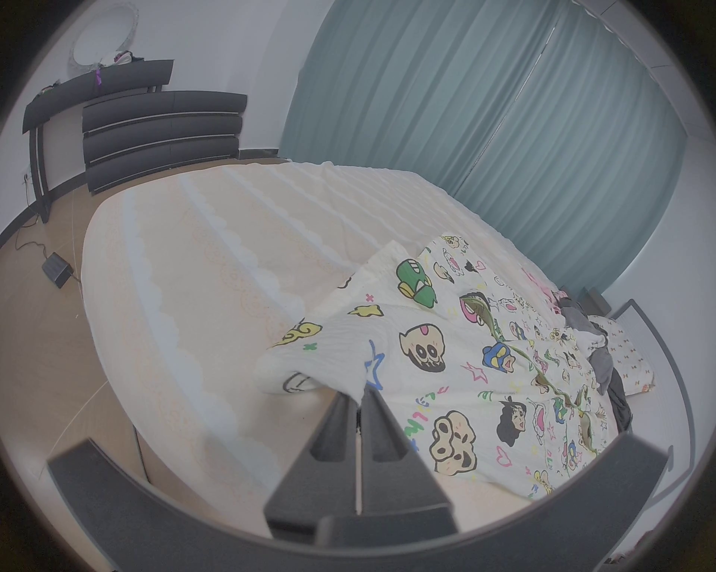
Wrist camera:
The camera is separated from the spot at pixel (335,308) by 13.7 centimetres.
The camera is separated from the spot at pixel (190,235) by 13.5 centimetres.
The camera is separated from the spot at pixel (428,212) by 51.5 centimetres.
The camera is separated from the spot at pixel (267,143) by 149.2 centimetres.
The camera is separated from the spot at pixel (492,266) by 43.4 centimetres.
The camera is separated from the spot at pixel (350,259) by 20.4 centimetres.
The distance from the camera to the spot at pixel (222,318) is 10.6 centimetres.
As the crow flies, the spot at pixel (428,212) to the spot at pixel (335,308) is 49.4 centimetres.
